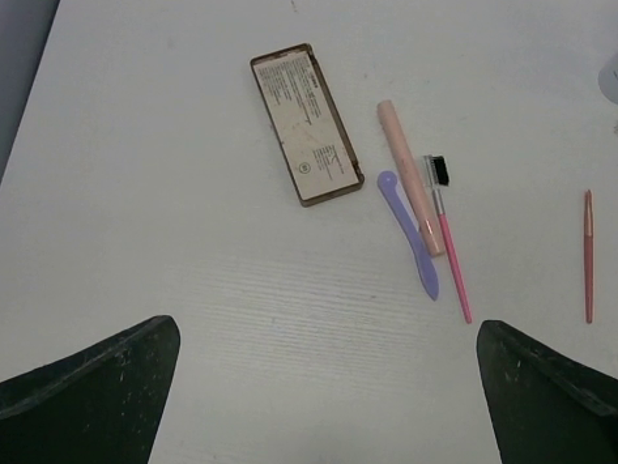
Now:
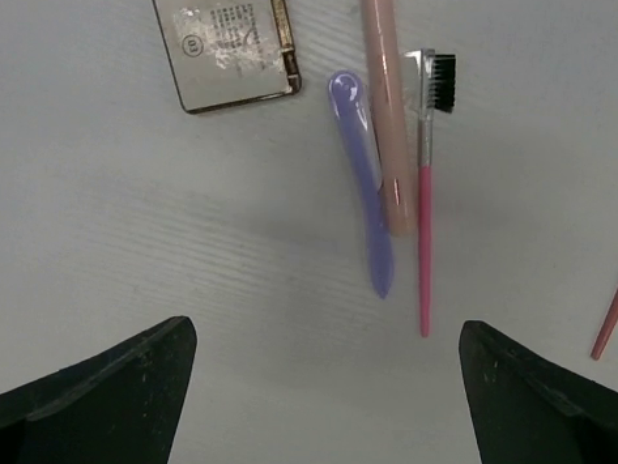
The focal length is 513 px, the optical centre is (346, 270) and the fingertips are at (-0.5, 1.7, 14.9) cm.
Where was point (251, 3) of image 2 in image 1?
[333, 144]
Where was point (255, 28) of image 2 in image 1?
[336, 155]
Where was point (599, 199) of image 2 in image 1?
[549, 218]
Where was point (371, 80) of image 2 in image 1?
[400, 173]
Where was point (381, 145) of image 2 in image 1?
[413, 205]
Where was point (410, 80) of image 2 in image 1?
[422, 171]
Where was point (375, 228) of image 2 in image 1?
[421, 256]
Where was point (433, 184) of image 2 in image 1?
[449, 224]
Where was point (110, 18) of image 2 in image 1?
[257, 166]
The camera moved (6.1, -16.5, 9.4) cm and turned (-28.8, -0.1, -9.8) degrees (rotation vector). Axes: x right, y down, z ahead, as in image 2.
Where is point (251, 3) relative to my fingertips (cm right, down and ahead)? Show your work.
Match in image 1: (333, 144)
Lens distortion: small
Without the rotation = (333, 144) rotated by (28.8, 0.1, 9.8) degrees = (386, -201)
Parallax in y = -201 - 3 = -204 px
Pixels from centre = -201 - 270 = -471 px
Depth = (focal length · move down - pixels from centre · move ahead) / parallax = (513 · (-16.5) - (-471) · 9.4) / (-204) = (-8464.5 - (-4427.4)) / (-204) = -4037.1 / (-204) = 19.8 cm
Right of the camera = (x - centre x) · depth / focal length = (251 - 346) · 19.8 / 513 = -3.7 cm
Down from the camera = (y - centre y) · depth / focal length = (3 - 270) · 19.8 / 513 = -10.3 cm
From the fingertips = (right, down, depth) - fingertips = (-3.7, -10.3, 19.8) - (-0.5, 1.7, 14.9) = (-3.2, -12.0, 4.9) cm
Between the fingers? no
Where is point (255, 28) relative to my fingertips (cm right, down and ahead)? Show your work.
Match in image 1: (336, 155)
Lens distortion: small
Without the rotation = (336, 155) rotated by (28.8, 0.1, 9.8) degrees = (387, -181)
Parallax in y = -181 - 28 = -209 px
Pixels from centre = -181 - 270 = -451 px
Depth = (focal length · move down - pixels from centre · move ahead) / parallax = (513 · (-16.5) - (-451) · 9.4) / (-209) = (-8464.5 - (-4239.4)) / (-209) = -4225.1 / (-209) = 20.2 cm
Right of the camera = (x - centre x) · depth / focal length = (255 - 346) · 20.2 / 513 = -3.6 cm
Down from the camera = (y - centre y) · depth / focal length = (28 - 270) · 20.2 / 513 = -9.5 cm
From the fingertips = (right, down, depth) - fingertips = (-3.6, -9.5, 20.2) - (-0.5, 1.7, 14.9) = (-3.1, -11.2, 5.3) cm
Between the fingers? no
